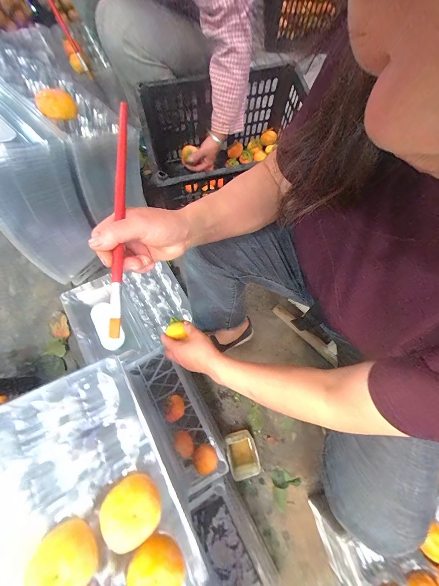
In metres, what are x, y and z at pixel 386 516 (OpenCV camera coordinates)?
(0.228, 0.306, 0.326)

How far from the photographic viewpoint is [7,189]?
37.5cm

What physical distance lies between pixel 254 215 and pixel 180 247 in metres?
0.127

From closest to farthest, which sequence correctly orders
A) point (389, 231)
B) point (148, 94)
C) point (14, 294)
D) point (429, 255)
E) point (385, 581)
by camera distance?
point (429, 255) → point (389, 231) → point (385, 581) → point (148, 94) → point (14, 294)

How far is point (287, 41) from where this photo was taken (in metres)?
1.202

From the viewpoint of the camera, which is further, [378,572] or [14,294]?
[14,294]

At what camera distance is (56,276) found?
0.573 m

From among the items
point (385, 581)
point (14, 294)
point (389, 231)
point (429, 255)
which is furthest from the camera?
point (14, 294)

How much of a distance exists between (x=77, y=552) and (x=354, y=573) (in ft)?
1.767

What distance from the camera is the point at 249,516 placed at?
24.76 inches

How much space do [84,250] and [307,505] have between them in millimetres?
892

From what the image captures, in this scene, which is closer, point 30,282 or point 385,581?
point 385,581

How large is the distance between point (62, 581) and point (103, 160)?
0.577m

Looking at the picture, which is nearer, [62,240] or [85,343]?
[62,240]

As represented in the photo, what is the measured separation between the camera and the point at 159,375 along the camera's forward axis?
0.593 meters

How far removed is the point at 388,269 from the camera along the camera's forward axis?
8.65 inches

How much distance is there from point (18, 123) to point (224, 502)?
858 millimetres

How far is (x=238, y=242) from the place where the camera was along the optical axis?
41.3cm

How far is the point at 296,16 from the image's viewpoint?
1178 millimetres

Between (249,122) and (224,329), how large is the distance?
0.783 meters

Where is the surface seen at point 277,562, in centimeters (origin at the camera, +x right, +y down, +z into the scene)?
(15.1, 70.1, 62.0)

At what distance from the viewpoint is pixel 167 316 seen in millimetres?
647

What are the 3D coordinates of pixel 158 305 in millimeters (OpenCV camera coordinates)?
(-167, 34, 657)
